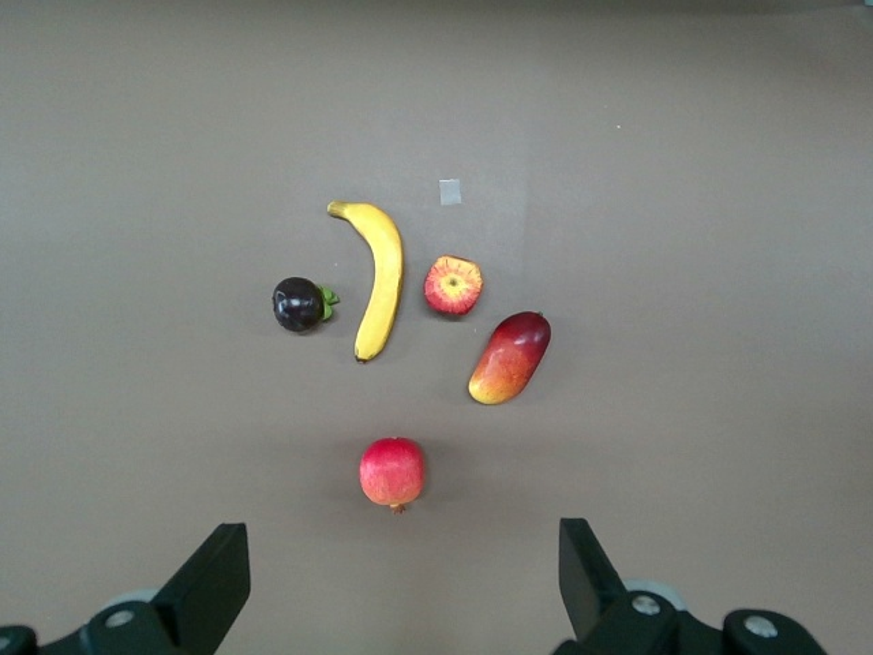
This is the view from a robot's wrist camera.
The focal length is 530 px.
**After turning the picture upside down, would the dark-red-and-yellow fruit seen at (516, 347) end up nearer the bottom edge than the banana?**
no

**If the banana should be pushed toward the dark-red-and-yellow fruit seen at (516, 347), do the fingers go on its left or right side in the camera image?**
left

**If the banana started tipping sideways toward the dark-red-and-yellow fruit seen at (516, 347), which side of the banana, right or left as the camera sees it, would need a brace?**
right

